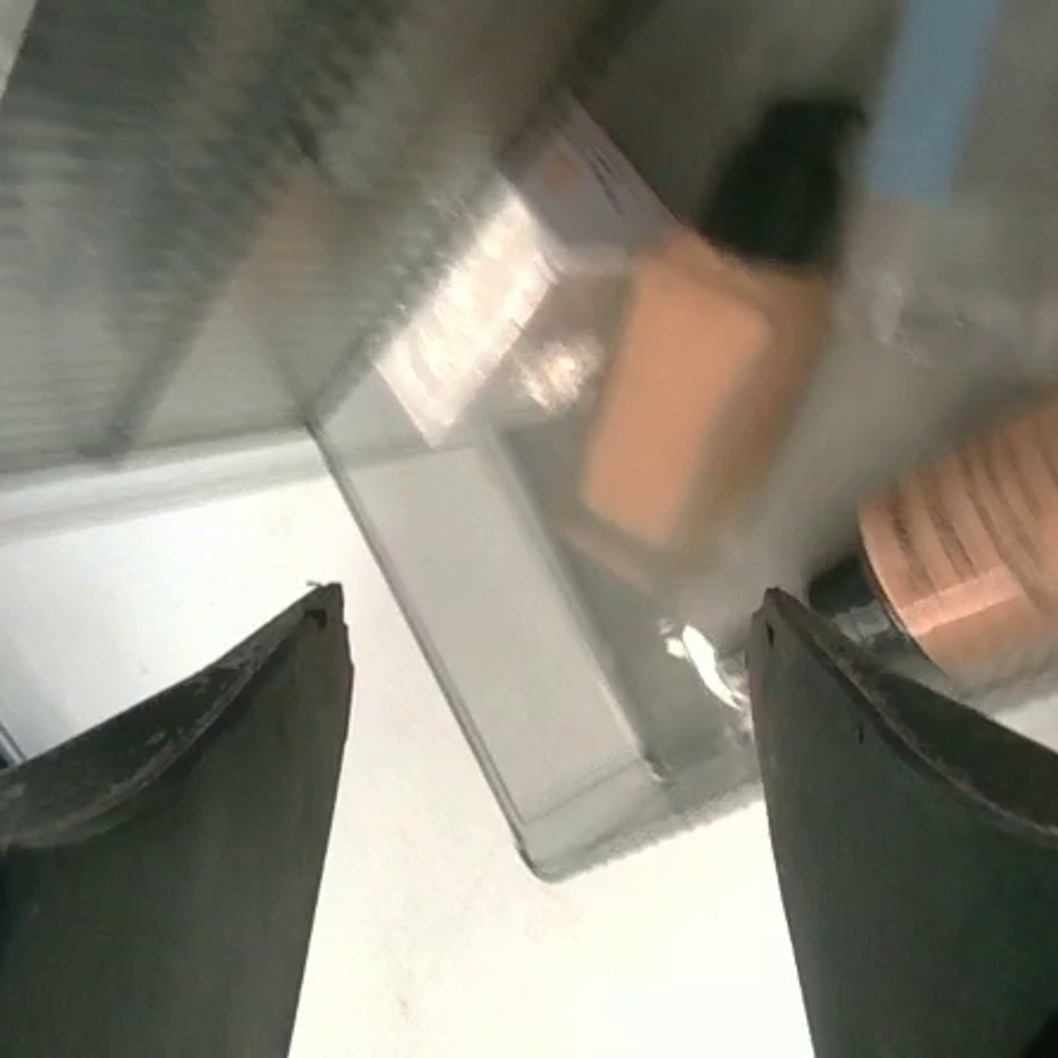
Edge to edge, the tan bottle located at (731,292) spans 36 mm.
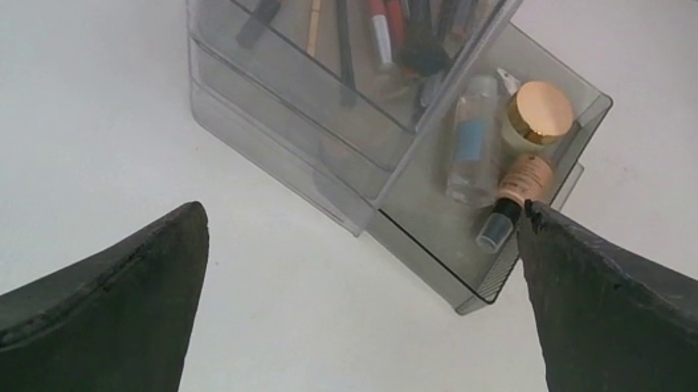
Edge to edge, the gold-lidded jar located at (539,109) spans 70 mm.
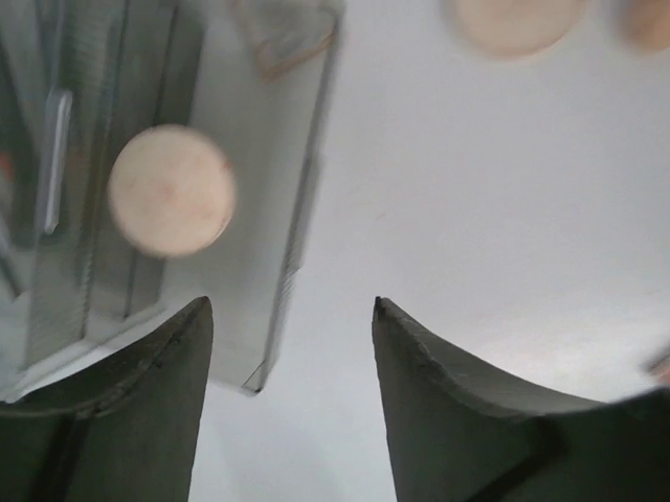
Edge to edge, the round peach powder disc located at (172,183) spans 80 mm.
